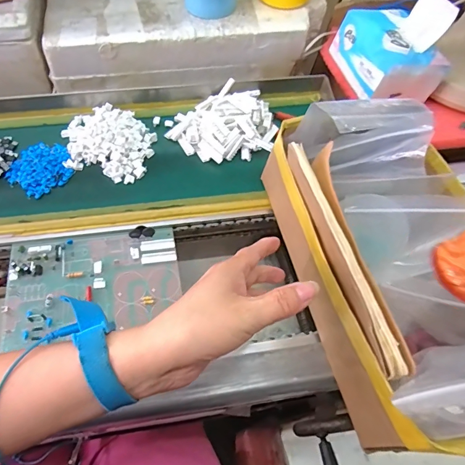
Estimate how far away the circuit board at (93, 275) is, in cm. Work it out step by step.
Edges: (4, 299), (180, 274)
Physical span ≈ 19.7 cm
Span in pixels = sqrt((180 - 4)^2 + (299 - 274)^2) = 178 px
Focal length ≈ 380 px
Distance = focal length * physical span / span in pixels = 380 * 19.7 / 178 = 42.1 cm
